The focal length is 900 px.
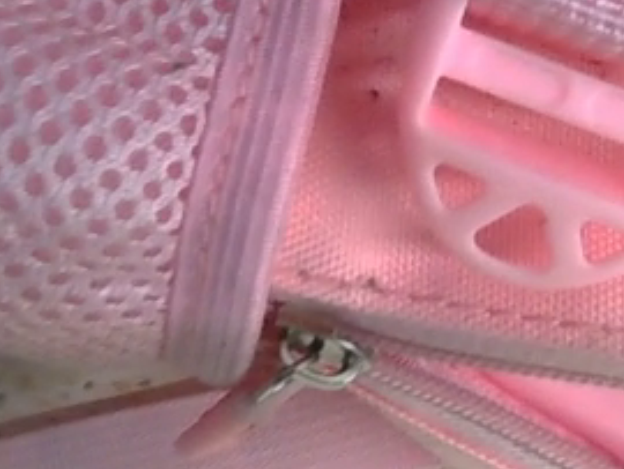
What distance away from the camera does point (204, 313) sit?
92 millimetres

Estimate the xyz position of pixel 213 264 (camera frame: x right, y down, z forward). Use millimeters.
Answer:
(-10, 3, 90)

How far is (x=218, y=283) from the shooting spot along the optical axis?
9.1 cm

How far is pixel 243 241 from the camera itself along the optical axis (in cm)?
9.0

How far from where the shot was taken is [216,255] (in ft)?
0.296

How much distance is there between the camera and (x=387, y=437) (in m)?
0.187

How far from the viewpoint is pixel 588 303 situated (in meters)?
0.099

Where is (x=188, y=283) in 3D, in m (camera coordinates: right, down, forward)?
(-0.012, 0.005, 0.091)

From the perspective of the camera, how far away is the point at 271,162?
0.088 metres

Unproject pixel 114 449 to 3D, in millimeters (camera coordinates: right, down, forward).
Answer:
(-35, 38, 160)

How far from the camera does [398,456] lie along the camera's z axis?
186mm

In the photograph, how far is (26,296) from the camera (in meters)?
0.089
